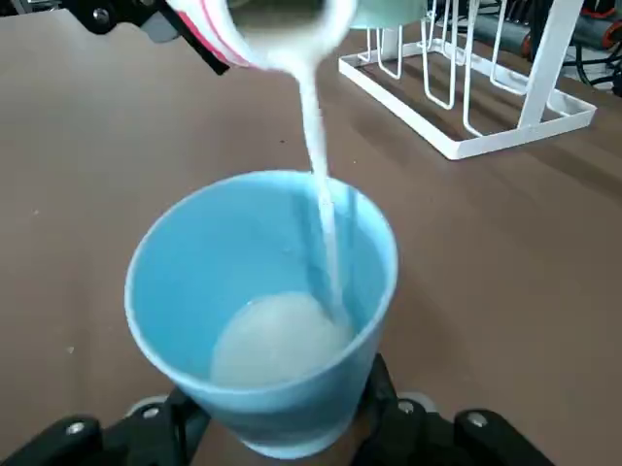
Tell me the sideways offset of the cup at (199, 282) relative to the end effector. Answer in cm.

3.1 left

